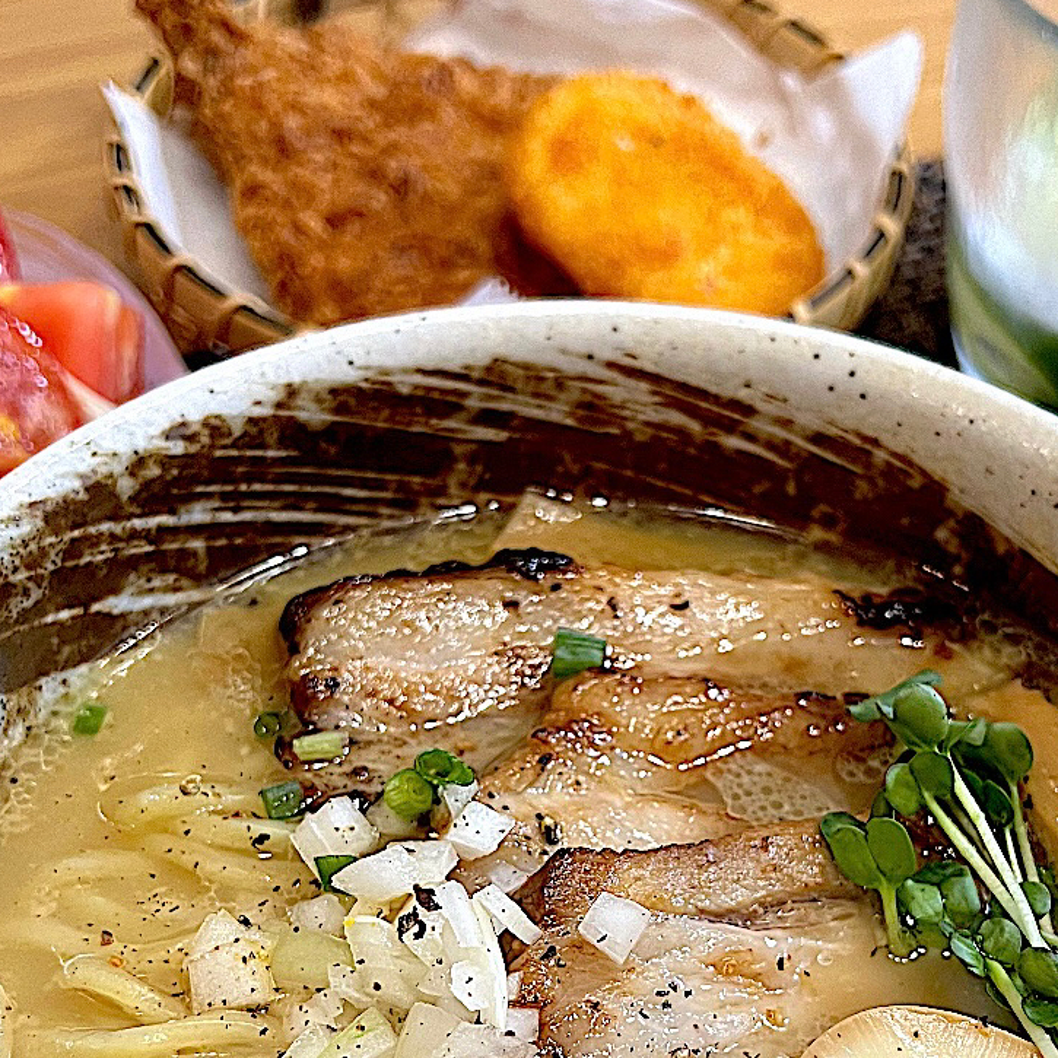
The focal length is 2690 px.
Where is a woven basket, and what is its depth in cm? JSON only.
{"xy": [415, 3], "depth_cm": 47.3}
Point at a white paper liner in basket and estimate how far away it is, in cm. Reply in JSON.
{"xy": [597, 34], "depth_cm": 46.0}
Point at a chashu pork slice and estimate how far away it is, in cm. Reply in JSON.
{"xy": [628, 609], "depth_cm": 35.2}
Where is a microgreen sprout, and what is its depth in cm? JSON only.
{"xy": [991, 899], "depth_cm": 32.7}
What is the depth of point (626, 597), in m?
0.353
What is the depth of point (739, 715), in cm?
34.7
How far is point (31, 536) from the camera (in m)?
0.332
